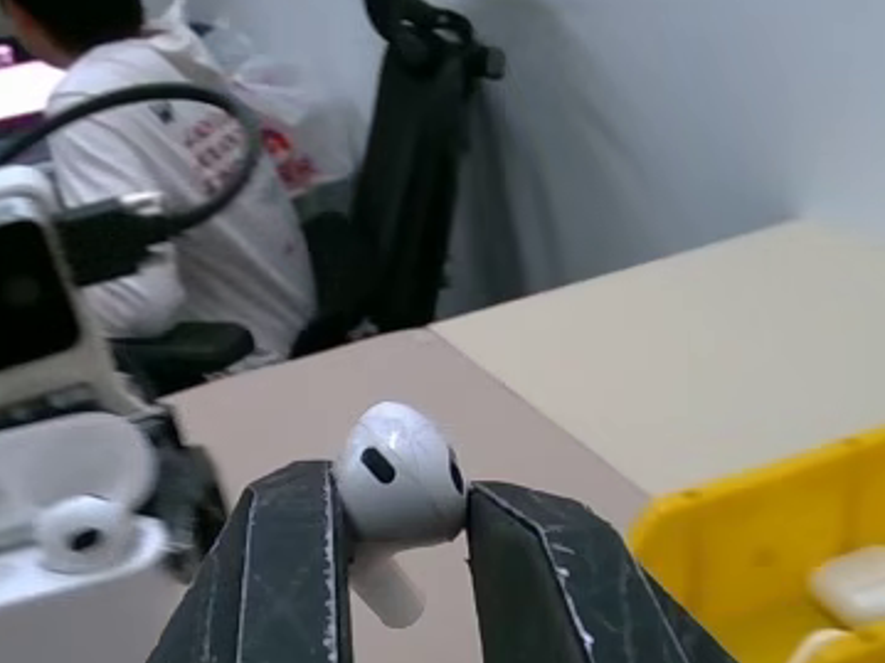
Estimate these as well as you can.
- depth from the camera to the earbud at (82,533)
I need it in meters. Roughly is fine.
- 0.17 m
